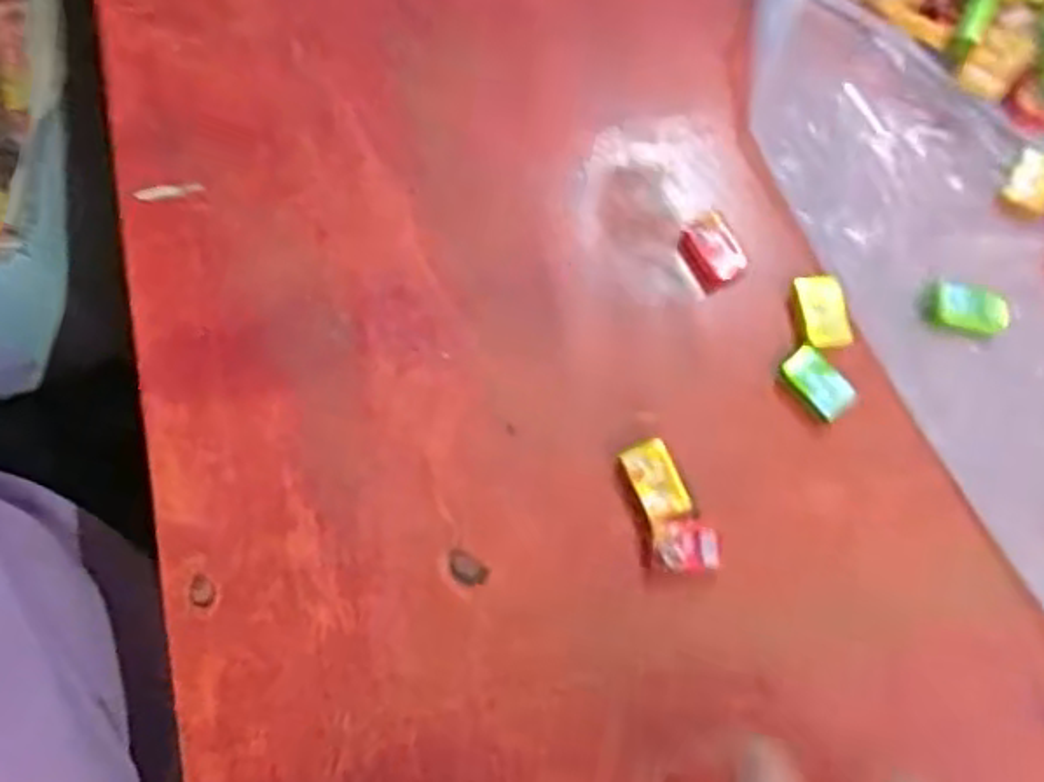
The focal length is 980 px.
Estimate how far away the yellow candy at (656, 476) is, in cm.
34.5
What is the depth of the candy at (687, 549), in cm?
34.0
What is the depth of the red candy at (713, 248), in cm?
37.6
